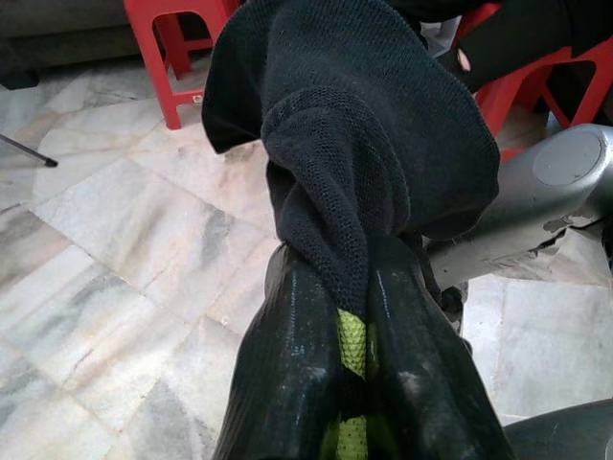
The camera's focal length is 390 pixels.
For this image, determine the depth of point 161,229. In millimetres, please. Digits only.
1109

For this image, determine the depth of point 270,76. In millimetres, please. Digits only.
119

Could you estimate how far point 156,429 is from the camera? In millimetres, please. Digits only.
826

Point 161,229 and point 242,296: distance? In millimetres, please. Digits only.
335

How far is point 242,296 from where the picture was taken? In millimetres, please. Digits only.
979

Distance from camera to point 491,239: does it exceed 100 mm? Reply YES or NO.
YES

